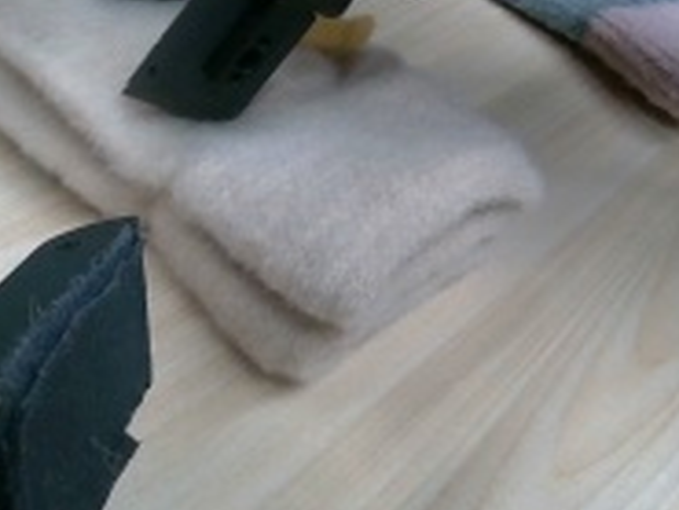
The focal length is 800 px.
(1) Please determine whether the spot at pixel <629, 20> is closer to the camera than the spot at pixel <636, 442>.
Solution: No
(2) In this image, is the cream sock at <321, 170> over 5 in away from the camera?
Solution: Yes
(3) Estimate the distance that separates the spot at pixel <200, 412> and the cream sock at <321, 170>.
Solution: 2.3 in
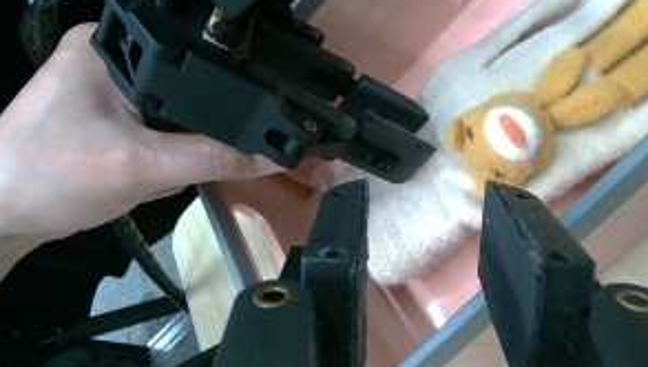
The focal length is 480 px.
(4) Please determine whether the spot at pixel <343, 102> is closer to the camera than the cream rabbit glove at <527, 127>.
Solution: No
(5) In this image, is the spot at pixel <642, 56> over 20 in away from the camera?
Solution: No
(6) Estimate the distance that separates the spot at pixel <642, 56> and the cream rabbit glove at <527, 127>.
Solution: 2.5 in
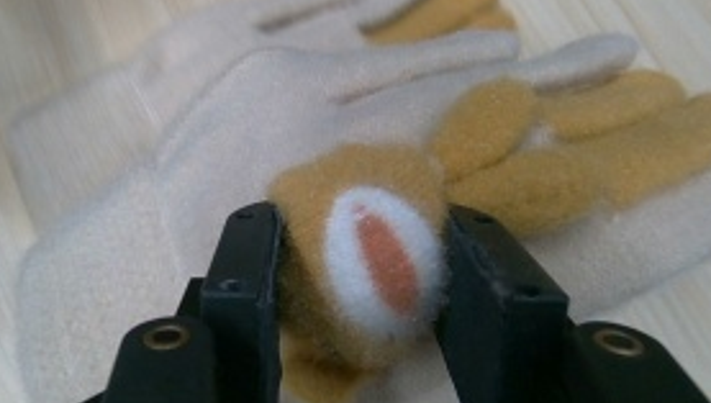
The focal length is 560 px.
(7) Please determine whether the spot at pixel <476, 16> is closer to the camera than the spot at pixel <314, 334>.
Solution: No
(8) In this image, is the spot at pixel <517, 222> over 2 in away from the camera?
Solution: Yes
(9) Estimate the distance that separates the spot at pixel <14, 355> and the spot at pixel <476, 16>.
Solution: 8.8 in
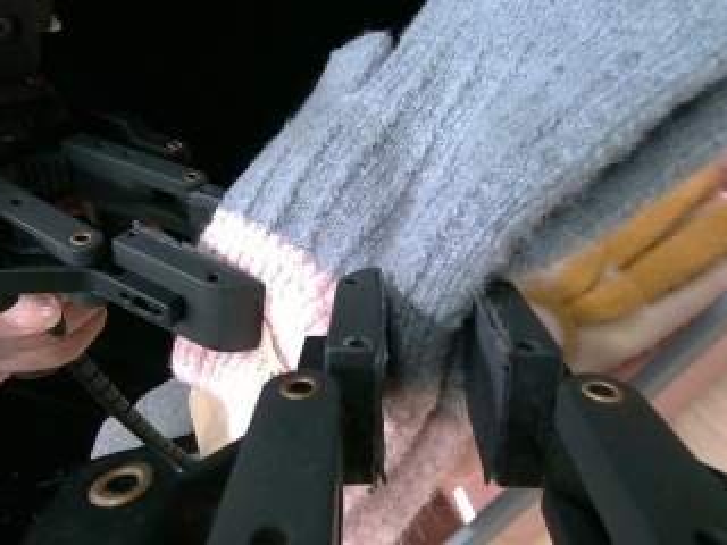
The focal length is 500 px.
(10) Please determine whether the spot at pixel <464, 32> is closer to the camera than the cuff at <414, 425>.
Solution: No
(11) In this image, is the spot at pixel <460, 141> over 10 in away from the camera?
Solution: No
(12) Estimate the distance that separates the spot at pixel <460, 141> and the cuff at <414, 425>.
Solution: 2.4 in
